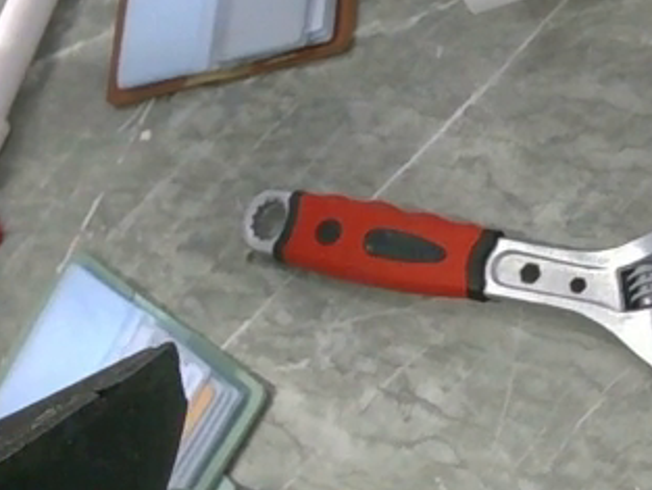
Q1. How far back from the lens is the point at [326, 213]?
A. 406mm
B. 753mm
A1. A

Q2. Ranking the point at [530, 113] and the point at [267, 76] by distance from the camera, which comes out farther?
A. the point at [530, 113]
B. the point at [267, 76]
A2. B

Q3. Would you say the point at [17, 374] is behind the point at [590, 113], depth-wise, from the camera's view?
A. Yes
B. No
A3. A

